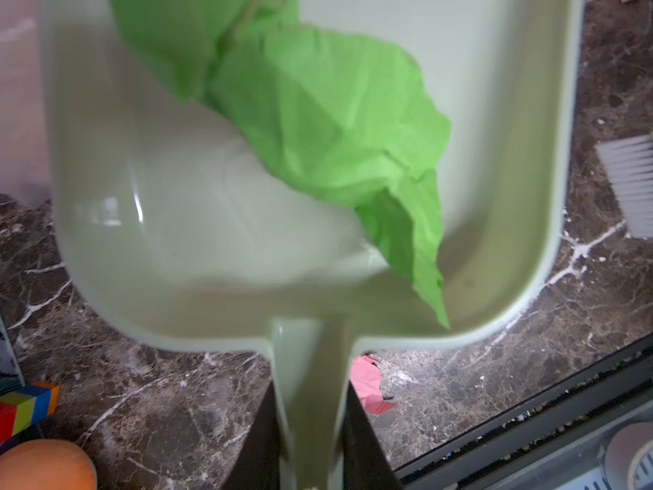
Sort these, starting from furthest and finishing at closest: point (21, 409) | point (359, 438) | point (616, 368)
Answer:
point (616, 368) > point (21, 409) > point (359, 438)

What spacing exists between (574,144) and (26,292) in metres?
0.726

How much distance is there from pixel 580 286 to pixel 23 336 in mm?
704

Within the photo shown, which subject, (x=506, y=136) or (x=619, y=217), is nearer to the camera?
(x=506, y=136)

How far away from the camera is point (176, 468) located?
1.100 feet

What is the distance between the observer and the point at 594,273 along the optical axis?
0.348 metres

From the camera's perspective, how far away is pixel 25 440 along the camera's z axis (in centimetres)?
31.3

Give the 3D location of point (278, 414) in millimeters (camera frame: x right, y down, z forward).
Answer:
(-13, 41, 72)

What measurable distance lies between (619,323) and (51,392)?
2.277 ft

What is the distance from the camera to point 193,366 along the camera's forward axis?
340mm

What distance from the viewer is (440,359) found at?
34.3 centimetres

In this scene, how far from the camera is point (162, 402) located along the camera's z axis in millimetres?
338

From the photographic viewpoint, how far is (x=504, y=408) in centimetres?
34.1

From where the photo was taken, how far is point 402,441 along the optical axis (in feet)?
1.111

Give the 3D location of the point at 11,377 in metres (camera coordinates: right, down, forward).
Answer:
(-0.452, 0.178, 0.371)

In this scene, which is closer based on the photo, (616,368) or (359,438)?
(359,438)

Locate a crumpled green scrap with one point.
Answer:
(329,119)

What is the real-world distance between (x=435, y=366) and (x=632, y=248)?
0.880 ft
